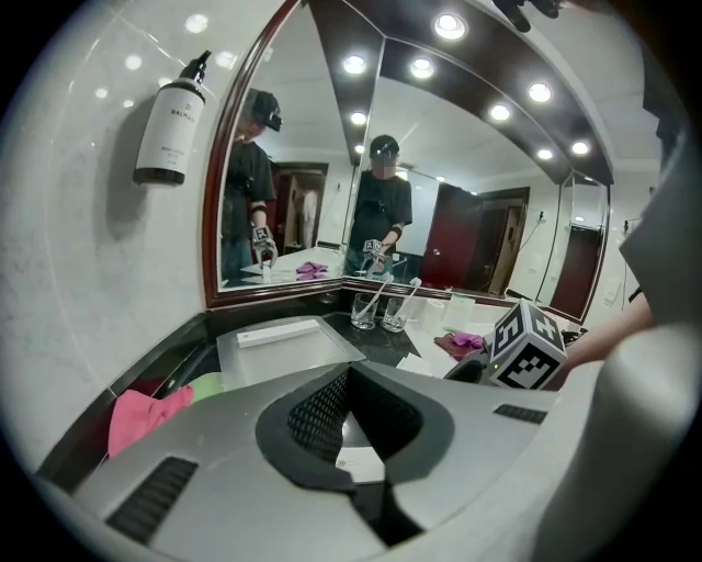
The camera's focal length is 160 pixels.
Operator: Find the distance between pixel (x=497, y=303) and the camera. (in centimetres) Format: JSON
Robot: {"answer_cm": 62.0}
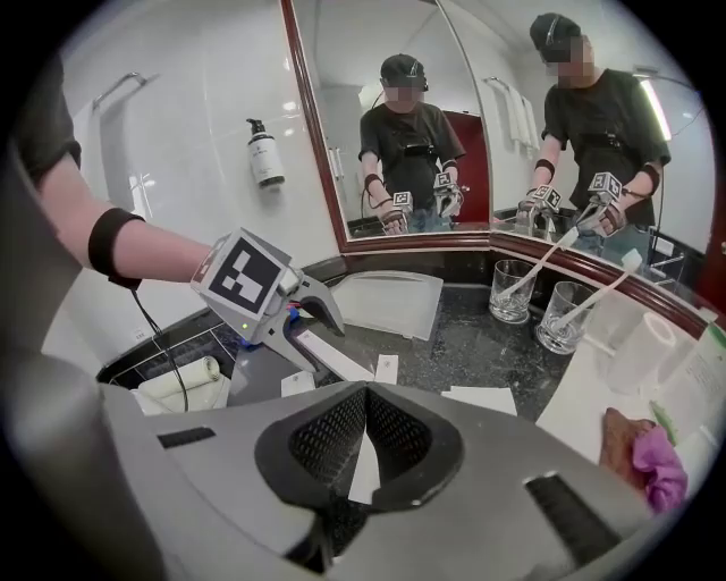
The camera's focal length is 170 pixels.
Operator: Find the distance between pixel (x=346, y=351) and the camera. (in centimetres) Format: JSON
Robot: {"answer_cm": 30.1}
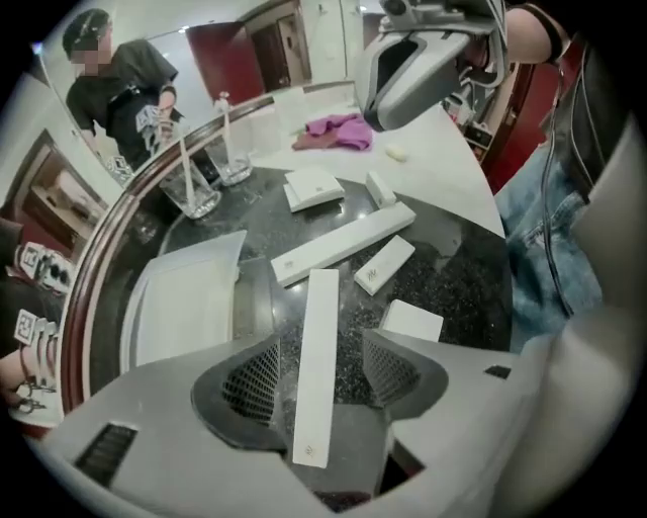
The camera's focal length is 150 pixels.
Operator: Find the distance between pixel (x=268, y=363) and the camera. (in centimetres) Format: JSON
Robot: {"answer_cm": 7.5}
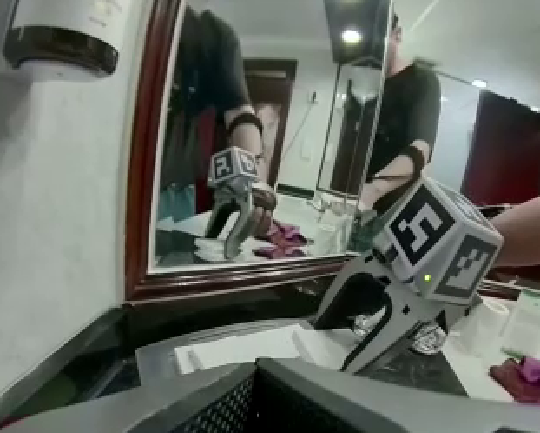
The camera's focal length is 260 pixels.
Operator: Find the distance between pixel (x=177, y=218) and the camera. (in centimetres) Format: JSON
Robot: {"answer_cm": 29.7}
